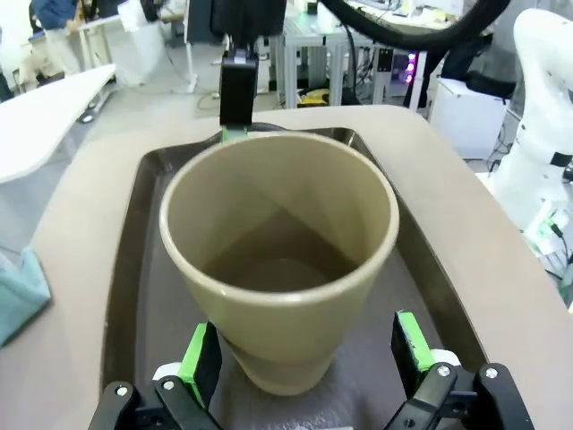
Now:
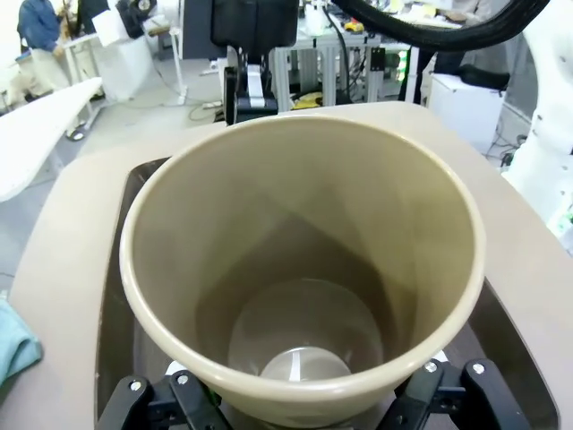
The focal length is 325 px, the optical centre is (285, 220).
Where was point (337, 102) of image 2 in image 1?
[342, 100]
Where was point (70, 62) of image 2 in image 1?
[83, 44]
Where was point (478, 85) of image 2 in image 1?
[483, 92]
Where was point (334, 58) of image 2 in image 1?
[343, 56]
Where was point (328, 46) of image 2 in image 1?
[337, 44]
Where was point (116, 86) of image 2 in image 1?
[127, 70]
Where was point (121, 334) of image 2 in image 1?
[128, 292]
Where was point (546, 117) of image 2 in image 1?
[529, 128]
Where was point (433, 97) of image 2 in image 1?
[438, 101]
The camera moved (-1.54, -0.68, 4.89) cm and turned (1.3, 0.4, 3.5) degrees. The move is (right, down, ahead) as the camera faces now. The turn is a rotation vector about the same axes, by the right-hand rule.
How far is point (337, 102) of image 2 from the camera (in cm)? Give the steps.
In image 1: (342, 100)
Lens distortion: too large to triangulate
Depth ~ 195.9 cm
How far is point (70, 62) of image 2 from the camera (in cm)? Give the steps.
In image 1: (83, 44)
Lens distortion: too large to triangulate
Depth ~ 243.3 cm
